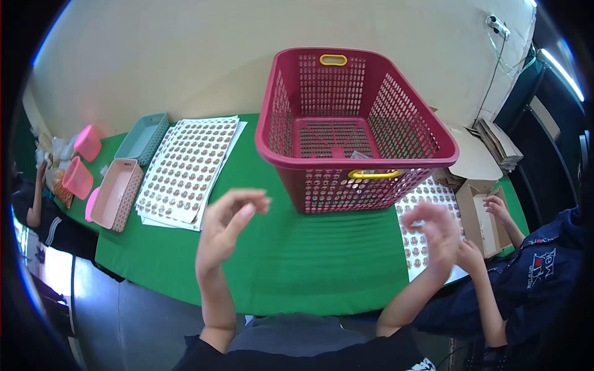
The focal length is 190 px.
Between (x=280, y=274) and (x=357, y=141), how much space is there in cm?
56.4

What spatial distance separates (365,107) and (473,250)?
0.682 metres

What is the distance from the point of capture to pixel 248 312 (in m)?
0.404

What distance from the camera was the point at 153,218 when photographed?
1.722 feet

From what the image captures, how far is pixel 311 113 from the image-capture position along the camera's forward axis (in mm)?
799

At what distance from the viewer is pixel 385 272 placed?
1.574 feet

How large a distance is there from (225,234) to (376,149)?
2.142 feet

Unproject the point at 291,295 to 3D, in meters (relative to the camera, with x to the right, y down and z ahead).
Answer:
(-0.029, 0.310, 0.440)

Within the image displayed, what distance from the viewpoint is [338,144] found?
0.716 metres

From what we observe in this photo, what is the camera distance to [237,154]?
0.693 meters

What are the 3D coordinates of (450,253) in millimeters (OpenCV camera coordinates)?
(179, 89, 163)

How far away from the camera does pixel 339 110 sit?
790mm

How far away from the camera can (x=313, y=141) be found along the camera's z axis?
72.9 cm

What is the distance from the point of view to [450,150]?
31.8 centimetres

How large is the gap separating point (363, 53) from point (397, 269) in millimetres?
766

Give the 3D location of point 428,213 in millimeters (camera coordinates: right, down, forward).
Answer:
(151, 41, 188)

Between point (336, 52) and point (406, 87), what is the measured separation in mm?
291
